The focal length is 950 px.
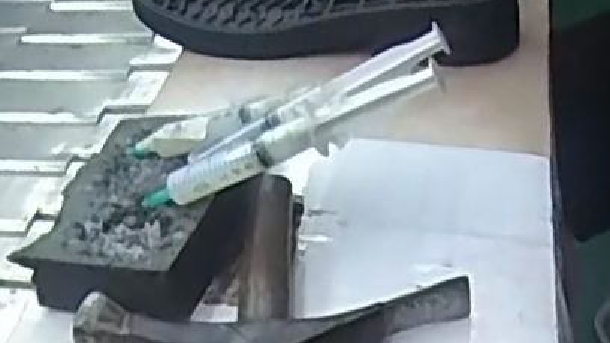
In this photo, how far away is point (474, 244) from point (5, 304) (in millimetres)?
273

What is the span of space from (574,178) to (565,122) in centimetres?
8.2

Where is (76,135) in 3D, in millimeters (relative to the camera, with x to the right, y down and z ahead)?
(-168, -26, 699)

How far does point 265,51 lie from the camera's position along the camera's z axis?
64.6 cm

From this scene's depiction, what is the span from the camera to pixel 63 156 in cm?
67.4

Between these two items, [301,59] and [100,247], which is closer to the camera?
[100,247]

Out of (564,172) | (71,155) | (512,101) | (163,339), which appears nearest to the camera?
(163,339)

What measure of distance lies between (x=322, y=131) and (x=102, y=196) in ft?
0.408

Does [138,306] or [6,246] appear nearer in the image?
[138,306]

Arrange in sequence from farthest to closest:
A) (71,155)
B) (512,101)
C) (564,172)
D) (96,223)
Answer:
(564,172)
(71,155)
(512,101)
(96,223)

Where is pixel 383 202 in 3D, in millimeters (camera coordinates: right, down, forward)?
(41, 16, 495)

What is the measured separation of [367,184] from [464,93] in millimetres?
117

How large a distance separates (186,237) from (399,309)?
0.104 meters

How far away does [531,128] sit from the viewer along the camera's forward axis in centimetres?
58.2

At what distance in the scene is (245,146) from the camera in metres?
0.443

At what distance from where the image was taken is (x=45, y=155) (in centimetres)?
68.1

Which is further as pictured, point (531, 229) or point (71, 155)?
point (71, 155)

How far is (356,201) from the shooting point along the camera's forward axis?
1.635 ft

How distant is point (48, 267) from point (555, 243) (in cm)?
24.7

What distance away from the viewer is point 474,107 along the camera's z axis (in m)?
0.583

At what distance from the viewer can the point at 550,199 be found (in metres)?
0.501

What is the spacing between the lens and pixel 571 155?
42.04 inches

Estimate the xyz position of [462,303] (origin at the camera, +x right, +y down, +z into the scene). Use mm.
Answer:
(70, 58, 426)
